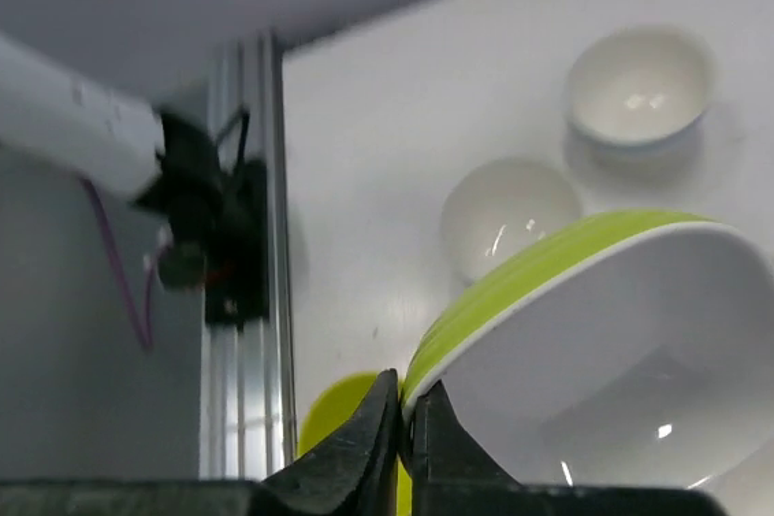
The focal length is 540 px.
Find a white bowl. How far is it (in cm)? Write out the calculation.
Location: (640, 85)
Opposite edges: (568, 86), (711, 86)
Size in pixels = 711 - 568 = 143 px
True size ≈ 11.4 cm
Depth = focal length × true size / size in pixels = 540 × 11.4 / 143 = 43.0 cm
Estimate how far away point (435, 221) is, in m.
0.535
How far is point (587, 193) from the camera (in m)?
0.494
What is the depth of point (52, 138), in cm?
38.0
